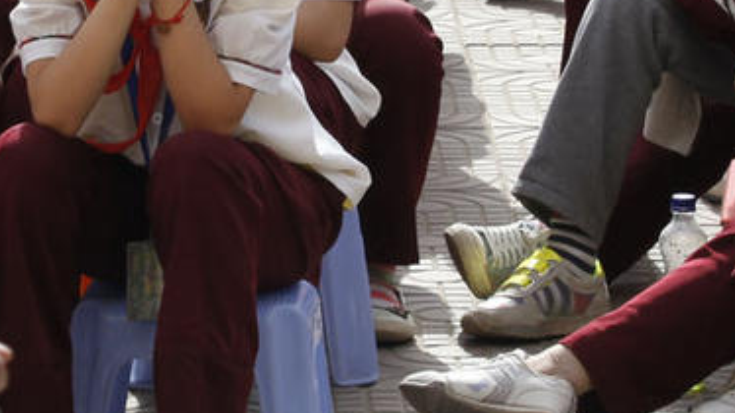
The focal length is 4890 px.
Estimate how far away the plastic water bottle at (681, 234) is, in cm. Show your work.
Endpoints: (690, 195), (663, 275)
Real size ≈ 16.2 cm
Apparent size = √((690 - 663)² + (275 - 195)²) = 84 px
Depth = focal length · real size / apparent size = 4890 · 16.2 / 84 = 943.1 cm
